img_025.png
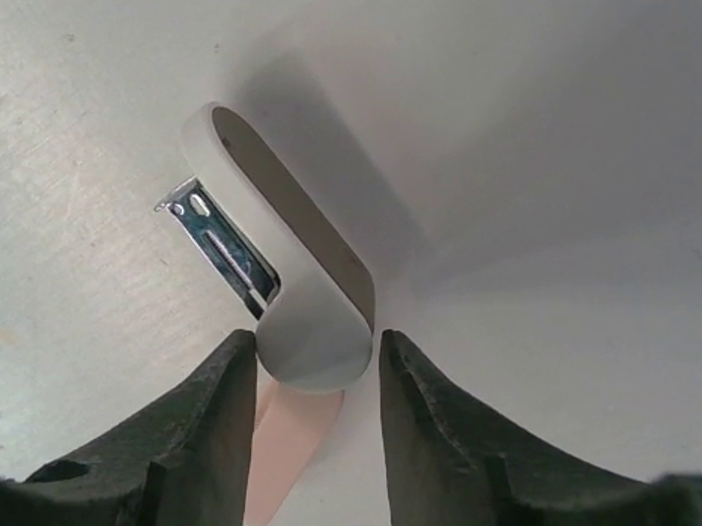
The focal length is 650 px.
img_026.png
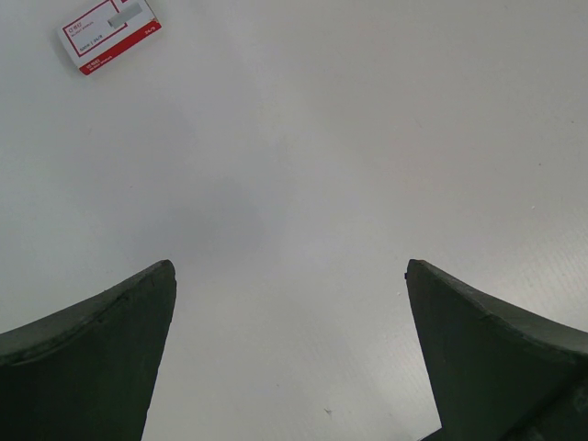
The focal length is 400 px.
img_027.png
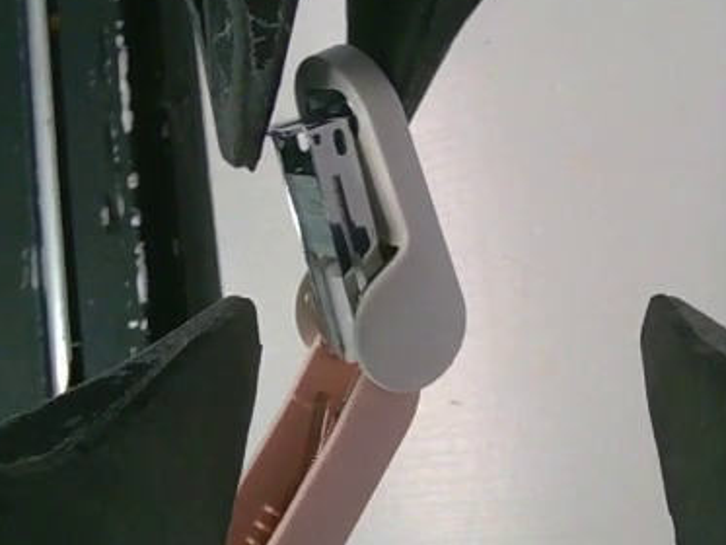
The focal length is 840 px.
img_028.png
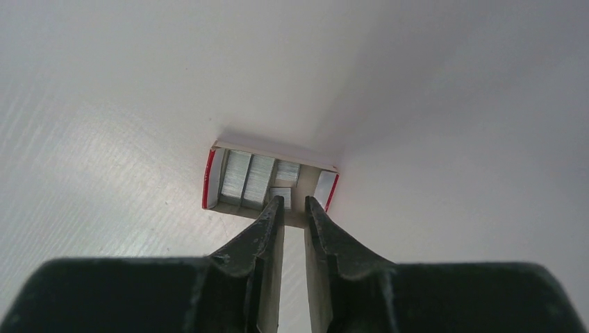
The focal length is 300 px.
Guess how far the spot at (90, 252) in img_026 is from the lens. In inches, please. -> 11.7
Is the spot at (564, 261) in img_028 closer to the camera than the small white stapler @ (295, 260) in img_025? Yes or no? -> No.
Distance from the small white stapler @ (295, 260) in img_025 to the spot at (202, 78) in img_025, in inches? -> 1.9
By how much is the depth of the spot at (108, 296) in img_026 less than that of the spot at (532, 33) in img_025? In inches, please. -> 1.3
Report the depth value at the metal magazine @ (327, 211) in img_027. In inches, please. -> 6.2
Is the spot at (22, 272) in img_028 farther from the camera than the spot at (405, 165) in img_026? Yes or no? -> No.
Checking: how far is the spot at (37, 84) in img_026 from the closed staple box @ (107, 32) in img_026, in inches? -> 2.9
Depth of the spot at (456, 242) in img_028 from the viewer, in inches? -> 7.4
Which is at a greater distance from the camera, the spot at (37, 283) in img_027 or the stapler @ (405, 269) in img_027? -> spot at (37, 283) in img_027
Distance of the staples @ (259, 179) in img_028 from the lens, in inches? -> 6.6
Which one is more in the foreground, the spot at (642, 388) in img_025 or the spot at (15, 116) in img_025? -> spot at (15, 116) in img_025
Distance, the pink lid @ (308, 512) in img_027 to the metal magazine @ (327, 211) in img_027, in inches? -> 2.3
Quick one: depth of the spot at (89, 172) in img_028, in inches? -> 6.5
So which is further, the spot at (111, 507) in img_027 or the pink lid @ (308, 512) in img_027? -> pink lid @ (308, 512) in img_027
